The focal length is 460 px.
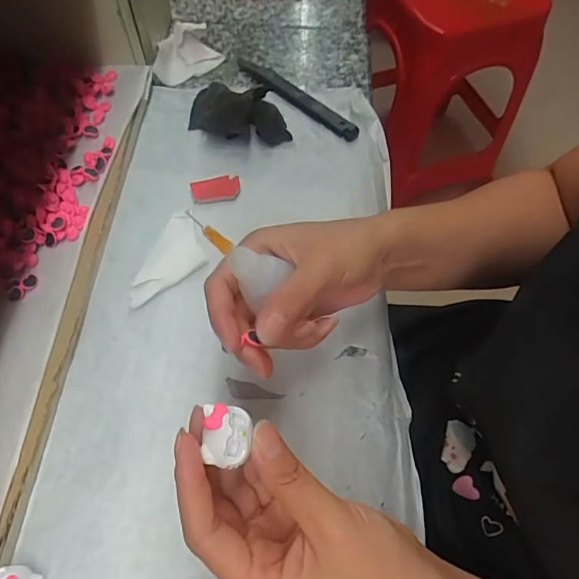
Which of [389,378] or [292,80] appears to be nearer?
[389,378]

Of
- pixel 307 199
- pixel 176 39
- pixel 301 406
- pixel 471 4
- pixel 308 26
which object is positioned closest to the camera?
pixel 301 406

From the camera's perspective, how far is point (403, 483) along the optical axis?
282mm

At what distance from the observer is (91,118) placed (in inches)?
15.24

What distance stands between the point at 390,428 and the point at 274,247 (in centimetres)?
14.5

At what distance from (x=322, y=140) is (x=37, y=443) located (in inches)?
12.78

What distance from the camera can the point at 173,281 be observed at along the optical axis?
33.4 cm

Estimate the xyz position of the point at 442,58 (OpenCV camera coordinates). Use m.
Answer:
(0.318, -0.480, 1.010)

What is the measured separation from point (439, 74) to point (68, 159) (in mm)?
901

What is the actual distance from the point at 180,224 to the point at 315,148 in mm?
142

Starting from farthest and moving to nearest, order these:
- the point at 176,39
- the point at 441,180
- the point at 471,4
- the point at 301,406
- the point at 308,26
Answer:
the point at 441,180
the point at 471,4
the point at 308,26
the point at 176,39
the point at 301,406

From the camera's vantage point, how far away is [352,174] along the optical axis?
403mm

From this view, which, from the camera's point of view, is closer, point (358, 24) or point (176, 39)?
point (176, 39)

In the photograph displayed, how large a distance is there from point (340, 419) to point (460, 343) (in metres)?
0.171

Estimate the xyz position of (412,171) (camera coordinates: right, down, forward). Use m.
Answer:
(0.323, -0.308, 1.251)

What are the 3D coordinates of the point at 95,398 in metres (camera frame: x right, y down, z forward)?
(-0.128, 0.072, 0.291)

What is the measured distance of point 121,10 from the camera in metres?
0.378

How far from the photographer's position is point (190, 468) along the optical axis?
174mm

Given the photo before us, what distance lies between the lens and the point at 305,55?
18.98 inches

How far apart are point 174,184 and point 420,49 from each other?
818 millimetres

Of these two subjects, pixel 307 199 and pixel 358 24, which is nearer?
pixel 307 199

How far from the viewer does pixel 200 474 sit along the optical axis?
17.4 centimetres

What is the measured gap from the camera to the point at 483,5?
103.6 cm
